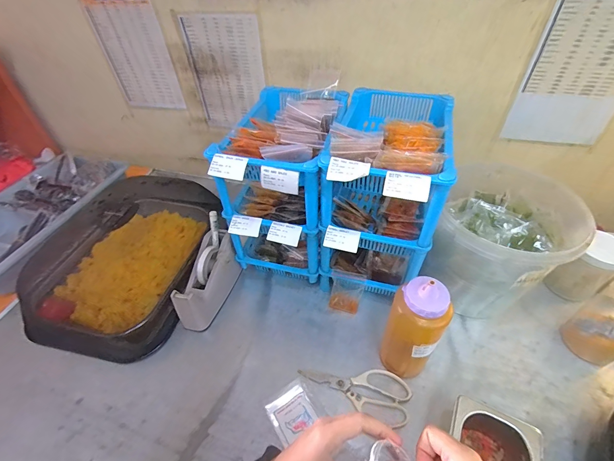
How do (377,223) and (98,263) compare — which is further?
(98,263)

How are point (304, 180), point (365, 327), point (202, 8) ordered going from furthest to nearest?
1. point (202, 8)
2. point (365, 327)
3. point (304, 180)

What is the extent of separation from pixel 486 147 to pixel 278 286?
649mm

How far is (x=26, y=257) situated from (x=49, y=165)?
1.509 feet

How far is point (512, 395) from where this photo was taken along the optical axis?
1.746ft

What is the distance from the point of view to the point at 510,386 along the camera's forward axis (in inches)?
21.34

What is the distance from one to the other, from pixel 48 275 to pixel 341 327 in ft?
2.29

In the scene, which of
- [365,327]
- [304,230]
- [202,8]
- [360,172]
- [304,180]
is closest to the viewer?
[360,172]

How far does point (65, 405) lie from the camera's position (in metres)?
0.54

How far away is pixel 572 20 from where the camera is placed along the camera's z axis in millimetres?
590

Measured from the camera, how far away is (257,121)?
571mm

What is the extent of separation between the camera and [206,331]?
644 mm

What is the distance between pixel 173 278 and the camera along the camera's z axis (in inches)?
27.24

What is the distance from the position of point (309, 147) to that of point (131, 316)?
1.626 ft

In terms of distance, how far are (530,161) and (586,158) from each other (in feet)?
0.38

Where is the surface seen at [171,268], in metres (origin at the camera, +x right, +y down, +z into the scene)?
(-0.316, 0.090, 0.714)

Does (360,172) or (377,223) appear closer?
(360,172)

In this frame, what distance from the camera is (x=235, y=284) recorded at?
2.359ft

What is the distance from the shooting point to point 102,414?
0.53 m

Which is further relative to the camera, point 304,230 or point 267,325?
point 267,325

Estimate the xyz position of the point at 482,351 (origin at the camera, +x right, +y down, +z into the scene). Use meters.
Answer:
(0.341, 0.234, 0.590)

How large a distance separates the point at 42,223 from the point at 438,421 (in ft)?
3.40

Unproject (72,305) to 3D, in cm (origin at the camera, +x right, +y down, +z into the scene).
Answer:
(-48.5, 15.6, 63.1)
